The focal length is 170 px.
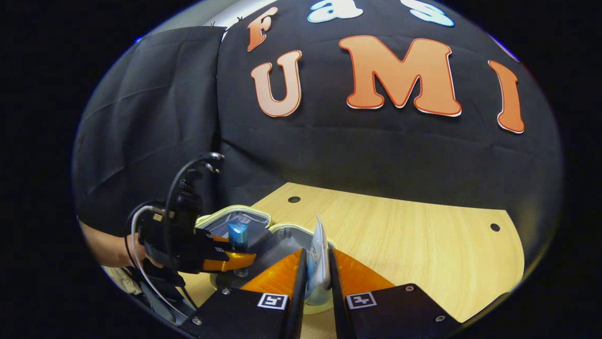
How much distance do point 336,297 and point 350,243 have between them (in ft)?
1.300

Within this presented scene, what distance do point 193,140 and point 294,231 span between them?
30.53 inches

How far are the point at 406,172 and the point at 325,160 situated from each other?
29.9 centimetres

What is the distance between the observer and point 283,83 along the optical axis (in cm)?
56.2

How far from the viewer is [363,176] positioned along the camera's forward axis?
0.575 meters

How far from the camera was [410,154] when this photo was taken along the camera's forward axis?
434mm

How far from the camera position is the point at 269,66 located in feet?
1.856

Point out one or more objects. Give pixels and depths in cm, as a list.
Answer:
- suitcase [234,212]: 54.1 cm
- blue bottle [238,233]: 25.3 cm

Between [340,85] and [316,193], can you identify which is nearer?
[340,85]

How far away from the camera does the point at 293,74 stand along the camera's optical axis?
0.518m

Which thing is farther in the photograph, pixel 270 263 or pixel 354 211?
pixel 354 211

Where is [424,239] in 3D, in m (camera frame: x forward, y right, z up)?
(0.343, 0.352, -0.228)

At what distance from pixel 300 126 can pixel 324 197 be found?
12.99 inches

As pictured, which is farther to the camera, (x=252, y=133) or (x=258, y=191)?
(x=258, y=191)

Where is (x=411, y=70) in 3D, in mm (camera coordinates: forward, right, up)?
(304, 294, 319)

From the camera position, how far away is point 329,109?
0.514 meters

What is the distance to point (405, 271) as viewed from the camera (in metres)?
0.268

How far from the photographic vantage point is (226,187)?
0.974m
